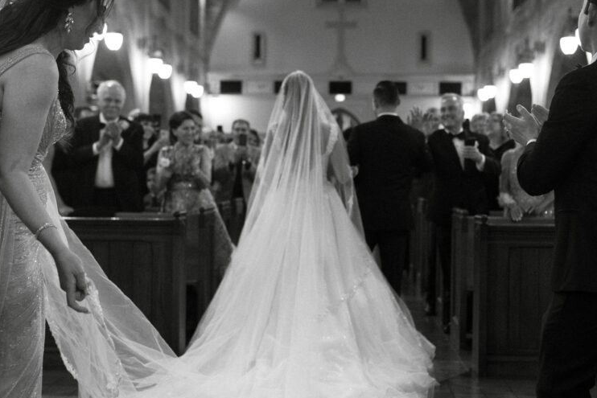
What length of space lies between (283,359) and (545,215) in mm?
2539

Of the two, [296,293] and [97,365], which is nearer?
[97,365]

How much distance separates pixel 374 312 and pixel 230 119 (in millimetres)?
22801

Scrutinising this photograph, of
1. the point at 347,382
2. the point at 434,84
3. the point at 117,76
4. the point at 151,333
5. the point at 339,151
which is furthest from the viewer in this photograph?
the point at 434,84

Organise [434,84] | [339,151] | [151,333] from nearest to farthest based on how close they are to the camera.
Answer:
[151,333] < [339,151] < [434,84]

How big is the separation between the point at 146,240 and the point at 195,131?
3.88 feet

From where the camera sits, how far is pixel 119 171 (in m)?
6.40

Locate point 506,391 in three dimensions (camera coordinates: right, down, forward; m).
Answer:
(1.21, 1.12, 5.07)

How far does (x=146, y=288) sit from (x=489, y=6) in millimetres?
20971

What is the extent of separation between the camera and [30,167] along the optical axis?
7.11ft

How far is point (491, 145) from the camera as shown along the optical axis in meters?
8.00

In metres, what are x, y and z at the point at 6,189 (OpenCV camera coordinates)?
(-0.68, -0.02, 2.07)

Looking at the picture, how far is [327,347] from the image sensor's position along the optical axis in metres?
4.40

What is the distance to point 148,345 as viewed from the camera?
122 inches

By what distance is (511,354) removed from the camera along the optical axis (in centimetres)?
549

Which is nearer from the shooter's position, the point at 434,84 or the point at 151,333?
the point at 151,333

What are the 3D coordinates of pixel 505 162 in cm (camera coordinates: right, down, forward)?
(149, -27, 623)

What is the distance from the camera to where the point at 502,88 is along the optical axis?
21.5 m

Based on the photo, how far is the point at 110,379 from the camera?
2579mm

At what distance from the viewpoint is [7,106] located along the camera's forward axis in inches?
82.0

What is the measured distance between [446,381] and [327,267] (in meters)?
1.19

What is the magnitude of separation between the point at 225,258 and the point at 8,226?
4.47m

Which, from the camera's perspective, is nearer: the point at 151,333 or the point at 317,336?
the point at 151,333
